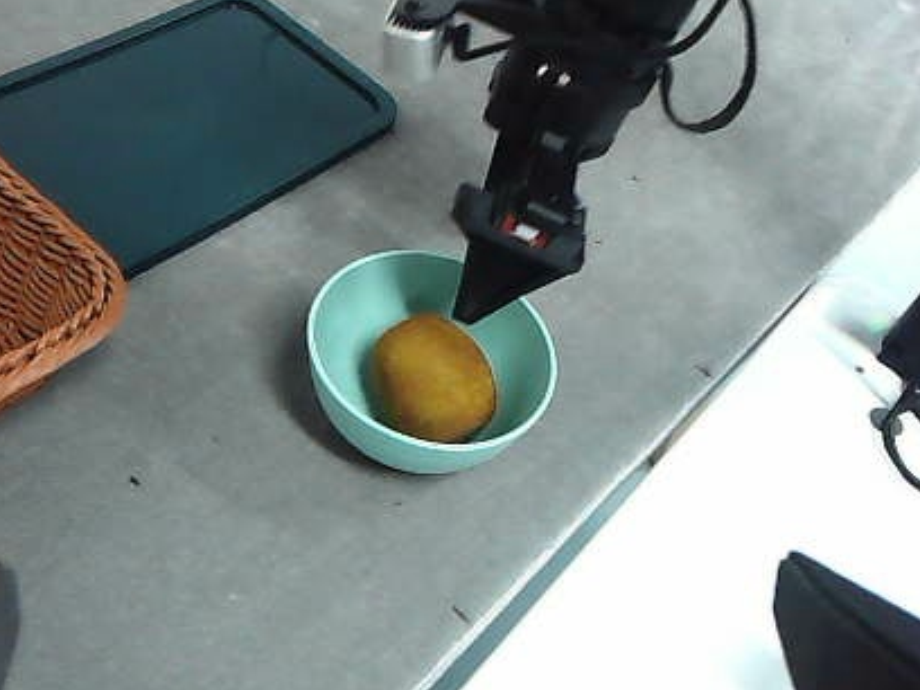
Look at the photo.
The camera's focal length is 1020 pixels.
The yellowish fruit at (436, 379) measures 5.7cm across.
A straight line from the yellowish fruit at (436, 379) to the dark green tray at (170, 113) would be 26.3cm long.
